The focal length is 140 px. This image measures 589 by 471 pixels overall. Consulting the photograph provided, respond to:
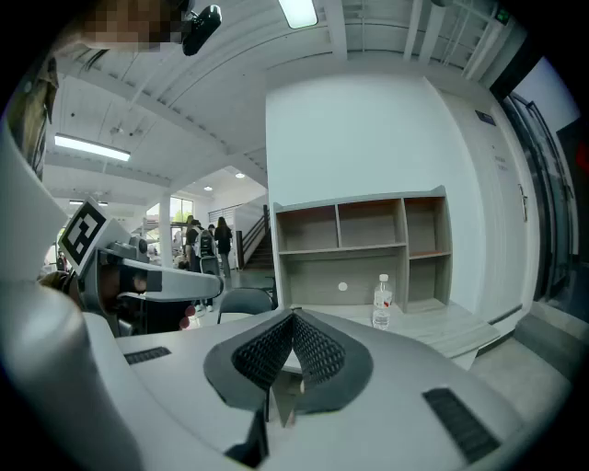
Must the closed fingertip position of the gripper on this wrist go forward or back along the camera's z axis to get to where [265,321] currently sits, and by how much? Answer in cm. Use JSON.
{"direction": "back", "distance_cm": 2.0}

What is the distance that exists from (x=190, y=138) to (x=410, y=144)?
2744 millimetres

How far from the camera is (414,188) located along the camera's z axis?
59.7cm

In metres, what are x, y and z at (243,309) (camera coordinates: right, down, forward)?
(-0.364, 0.490, 0.885)

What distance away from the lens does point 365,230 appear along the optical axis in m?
0.689

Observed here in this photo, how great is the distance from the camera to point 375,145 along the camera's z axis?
0.650m

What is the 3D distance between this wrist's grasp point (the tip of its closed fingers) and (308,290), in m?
0.731

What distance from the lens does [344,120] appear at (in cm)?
69.3

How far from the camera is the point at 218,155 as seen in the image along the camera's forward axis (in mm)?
2208

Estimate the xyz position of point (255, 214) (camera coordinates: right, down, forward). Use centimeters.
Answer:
(-160.6, -102.3, 542.2)

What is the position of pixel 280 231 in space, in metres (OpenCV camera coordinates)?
(-0.081, -0.048, 0.749)

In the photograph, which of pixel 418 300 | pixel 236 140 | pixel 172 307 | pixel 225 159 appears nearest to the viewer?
pixel 172 307

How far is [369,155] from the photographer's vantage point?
66.4cm

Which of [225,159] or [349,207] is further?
[225,159]

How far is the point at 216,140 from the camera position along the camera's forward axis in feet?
5.995

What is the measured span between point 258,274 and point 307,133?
12.341 feet

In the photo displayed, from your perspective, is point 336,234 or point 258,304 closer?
point 336,234

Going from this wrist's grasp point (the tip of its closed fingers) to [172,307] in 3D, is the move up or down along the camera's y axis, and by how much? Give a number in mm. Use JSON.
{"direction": "down", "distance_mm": 23}

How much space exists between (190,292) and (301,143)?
0.953 meters

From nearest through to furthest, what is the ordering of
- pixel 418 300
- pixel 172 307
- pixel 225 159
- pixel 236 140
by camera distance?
1. pixel 172 307
2. pixel 418 300
3. pixel 236 140
4. pixel 225 159

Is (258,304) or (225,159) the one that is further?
(225,159)

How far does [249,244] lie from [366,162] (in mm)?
4676

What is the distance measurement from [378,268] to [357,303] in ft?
0.754

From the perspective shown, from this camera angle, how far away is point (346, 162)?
0.705 m

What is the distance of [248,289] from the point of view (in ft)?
3.106

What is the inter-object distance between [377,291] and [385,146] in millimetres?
786

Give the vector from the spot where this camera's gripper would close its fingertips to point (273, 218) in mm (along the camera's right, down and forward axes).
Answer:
(-103, -165, 597)
